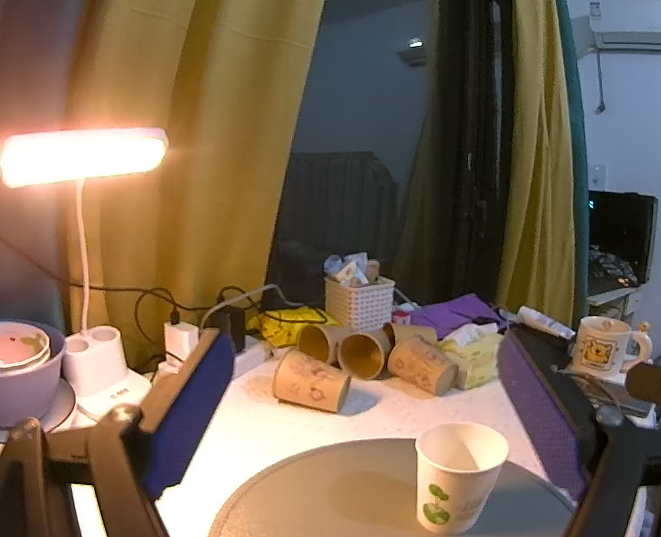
the white paper cup depth estimate: 22.8 centimeters
the point at [148, 153] z-depth: 30.9 centimeters
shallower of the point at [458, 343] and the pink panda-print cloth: Not in the image
